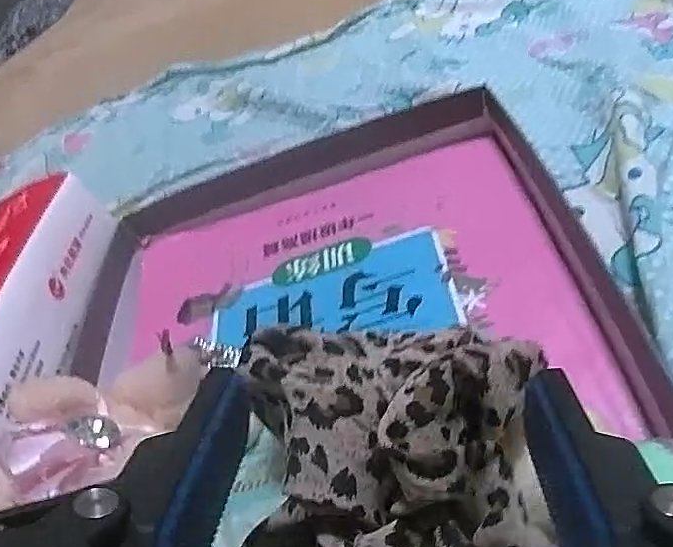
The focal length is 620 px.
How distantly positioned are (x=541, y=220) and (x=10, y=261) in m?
0.245

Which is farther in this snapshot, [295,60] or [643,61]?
[295,60]

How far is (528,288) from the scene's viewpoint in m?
0.237

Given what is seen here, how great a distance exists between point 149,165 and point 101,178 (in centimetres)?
5.6

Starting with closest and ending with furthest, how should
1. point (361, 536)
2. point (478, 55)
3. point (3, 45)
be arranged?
point (361, 536) → point (478, 55) → point (3, 45)

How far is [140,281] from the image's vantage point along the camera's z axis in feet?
1.089

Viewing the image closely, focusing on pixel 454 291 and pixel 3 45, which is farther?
pixel 3 45

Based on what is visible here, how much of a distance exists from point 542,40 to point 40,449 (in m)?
0.381

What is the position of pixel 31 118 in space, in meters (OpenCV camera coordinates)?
(-0.405, -0.194, 0.722)

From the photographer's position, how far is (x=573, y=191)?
269 millimetres

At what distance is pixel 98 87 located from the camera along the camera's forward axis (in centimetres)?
68.7

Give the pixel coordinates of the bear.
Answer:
(55, 437)

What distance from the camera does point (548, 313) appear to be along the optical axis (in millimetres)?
225

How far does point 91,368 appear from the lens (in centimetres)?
27.6

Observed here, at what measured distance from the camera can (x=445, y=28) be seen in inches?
17.69

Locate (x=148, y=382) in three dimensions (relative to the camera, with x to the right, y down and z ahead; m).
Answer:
(-0.058, 0.034, 0.183)

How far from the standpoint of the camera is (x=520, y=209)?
27.0 centimetres

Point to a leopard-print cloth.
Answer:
[394,497]

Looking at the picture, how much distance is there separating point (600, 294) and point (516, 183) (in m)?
0.092
